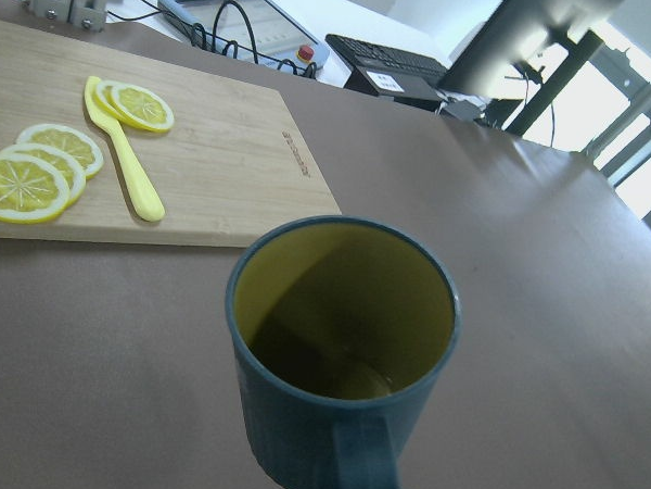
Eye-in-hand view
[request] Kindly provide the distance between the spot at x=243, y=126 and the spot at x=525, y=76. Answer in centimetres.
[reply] roughly 76.4 centimetres
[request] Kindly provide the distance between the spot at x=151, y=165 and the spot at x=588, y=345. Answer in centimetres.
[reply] roughly 57.2 centimetres
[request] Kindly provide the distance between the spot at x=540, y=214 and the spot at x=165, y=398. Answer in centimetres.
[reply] roughly 73.4 centimetres
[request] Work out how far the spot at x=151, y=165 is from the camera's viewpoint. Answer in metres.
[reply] The spot at x=151, y=165 sits about 0.420 metres away.
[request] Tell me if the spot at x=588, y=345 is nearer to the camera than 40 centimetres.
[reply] no
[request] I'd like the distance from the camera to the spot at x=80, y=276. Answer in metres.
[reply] Roughly 0.341 metres.
